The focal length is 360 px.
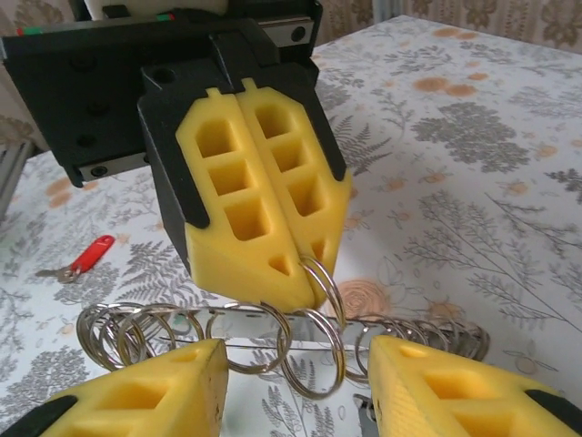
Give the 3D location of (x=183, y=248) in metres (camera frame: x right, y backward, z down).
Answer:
(-0.031, -0.101, 0.009)

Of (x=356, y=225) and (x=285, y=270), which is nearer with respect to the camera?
(x=285, y=270)

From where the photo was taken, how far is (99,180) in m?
0.453

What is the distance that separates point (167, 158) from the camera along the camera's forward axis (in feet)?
0.291

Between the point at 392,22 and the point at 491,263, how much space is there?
57.2 cm

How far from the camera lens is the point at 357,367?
0.208 m

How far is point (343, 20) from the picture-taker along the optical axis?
28.36 inches

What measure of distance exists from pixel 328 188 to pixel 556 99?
14.91 inches

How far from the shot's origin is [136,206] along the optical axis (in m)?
0.389

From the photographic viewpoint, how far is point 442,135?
35.8cm

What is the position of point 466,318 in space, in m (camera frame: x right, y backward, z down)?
(0.106, -0.215, 0.061)

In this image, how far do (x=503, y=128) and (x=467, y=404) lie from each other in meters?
0.352

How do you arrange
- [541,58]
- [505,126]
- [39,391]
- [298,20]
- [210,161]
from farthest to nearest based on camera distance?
[541,58] → [505,126] → [39,391] → [298,20] → [210,161]

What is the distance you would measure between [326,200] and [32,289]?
344mm

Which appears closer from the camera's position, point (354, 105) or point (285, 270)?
point (285, 270)

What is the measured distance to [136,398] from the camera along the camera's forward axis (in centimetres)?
7.2

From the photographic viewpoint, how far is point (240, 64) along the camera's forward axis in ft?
0.337

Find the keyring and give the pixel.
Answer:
(273, 339)
